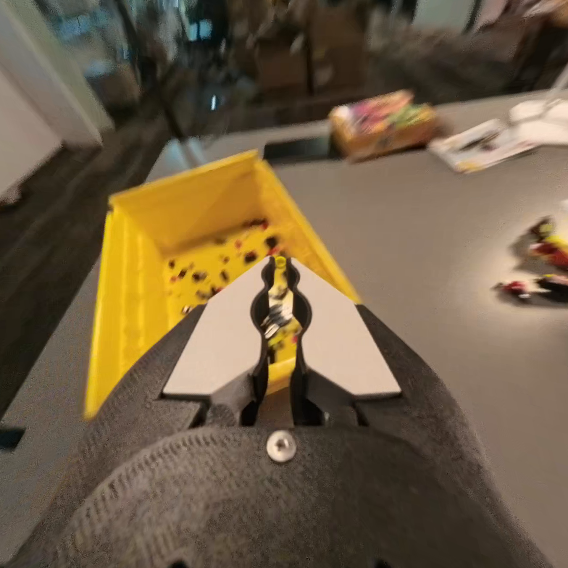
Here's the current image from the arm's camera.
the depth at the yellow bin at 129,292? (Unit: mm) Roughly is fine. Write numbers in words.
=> Two hundred sixty-five millimetres
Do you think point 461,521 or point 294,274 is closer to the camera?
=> Point 461,521
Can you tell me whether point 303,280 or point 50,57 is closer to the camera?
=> Point 303,280
